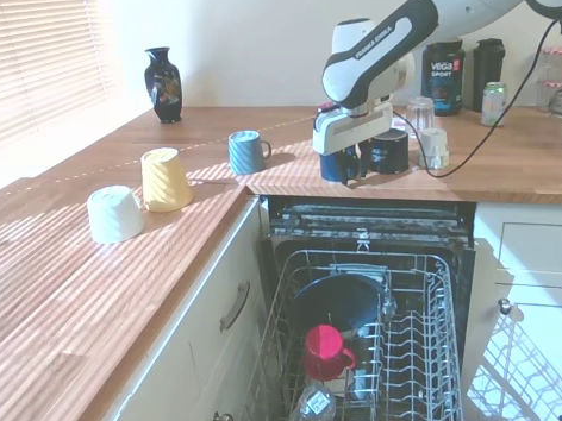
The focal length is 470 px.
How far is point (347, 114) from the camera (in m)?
0.95
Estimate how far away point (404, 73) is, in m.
0.83
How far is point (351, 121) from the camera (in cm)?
97.2
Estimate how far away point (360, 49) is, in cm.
75.2
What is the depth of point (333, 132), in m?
0.95
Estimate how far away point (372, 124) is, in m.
1.01
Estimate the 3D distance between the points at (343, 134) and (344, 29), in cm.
21.2
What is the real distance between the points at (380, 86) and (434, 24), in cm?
16.9
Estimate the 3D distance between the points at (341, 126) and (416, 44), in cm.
29.8
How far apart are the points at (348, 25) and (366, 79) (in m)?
0.17
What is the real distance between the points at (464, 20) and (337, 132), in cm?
36.2
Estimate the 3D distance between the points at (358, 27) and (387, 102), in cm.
19.5
